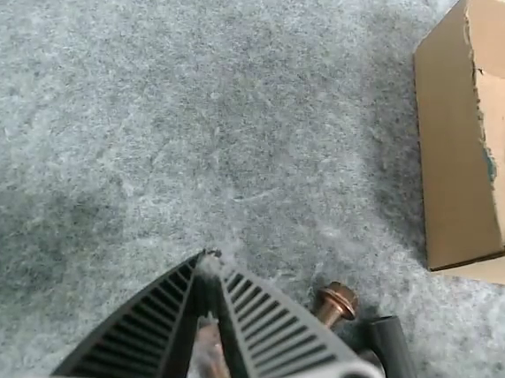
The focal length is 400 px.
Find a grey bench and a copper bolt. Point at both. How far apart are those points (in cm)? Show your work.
Grey bench: at (127, 125), depth ≈ 20.3 cm
Copper bolt: at (336, 302), depth ≈ 18.1 cm
Offset in the image plane ≈ 13.1 cm
Depth offset = 20.3 − 18.1 = 2.2 cm
Straight-line distance = √(offset in the image plane² + depth offset²) = √(13.1² + 2.2²) = 13.3 cm
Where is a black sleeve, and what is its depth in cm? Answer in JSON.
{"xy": [392, 351], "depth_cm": 17.7}
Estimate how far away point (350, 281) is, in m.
0.199
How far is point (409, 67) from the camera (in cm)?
26.1
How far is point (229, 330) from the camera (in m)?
0.099
